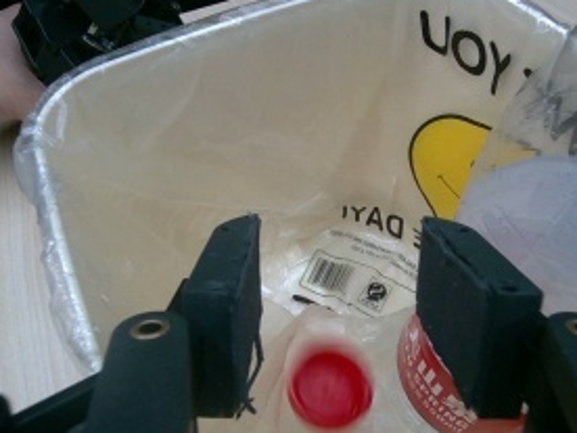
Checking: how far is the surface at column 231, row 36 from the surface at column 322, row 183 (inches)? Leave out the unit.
3.9
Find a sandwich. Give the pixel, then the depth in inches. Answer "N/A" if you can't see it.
N/A
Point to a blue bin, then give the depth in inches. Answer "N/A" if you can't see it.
N/A
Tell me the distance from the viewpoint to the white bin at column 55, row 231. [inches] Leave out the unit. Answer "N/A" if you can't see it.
4.0
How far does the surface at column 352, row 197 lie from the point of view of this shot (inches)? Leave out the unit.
9.8
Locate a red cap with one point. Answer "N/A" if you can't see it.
column 331, row 388
